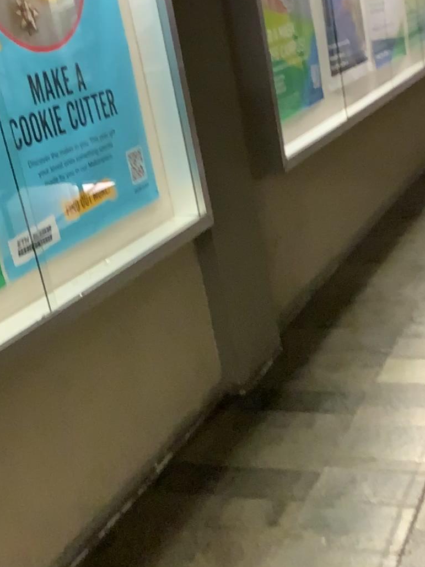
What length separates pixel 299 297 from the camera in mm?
4131

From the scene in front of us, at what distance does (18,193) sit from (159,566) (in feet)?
3.60

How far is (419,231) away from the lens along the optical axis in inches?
197

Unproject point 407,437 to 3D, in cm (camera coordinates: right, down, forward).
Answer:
(64, 51, 287)

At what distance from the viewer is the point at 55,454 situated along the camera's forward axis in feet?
8.12

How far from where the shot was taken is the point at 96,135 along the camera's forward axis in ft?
8.65

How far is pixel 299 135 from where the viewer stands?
4120 mm

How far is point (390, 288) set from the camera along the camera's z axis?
4.22 meters

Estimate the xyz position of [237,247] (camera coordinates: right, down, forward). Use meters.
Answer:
(0.10, -0.14, 3.38)

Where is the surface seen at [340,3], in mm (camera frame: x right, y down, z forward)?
(694, -1511, 4758)

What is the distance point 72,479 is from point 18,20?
1291 millimetres

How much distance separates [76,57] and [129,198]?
47 centimetres

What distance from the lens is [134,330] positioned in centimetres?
285

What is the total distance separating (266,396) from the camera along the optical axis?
337 cm

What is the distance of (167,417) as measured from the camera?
3.04 metres

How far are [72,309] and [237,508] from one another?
2.61ft
